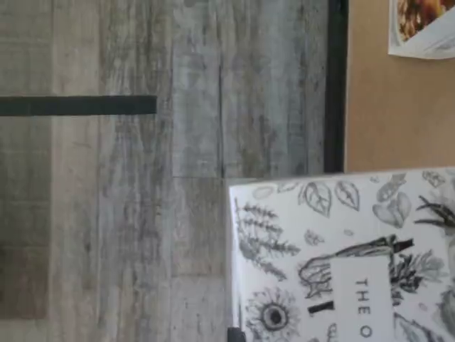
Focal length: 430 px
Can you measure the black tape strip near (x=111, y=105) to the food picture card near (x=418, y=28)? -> about 0.278 m
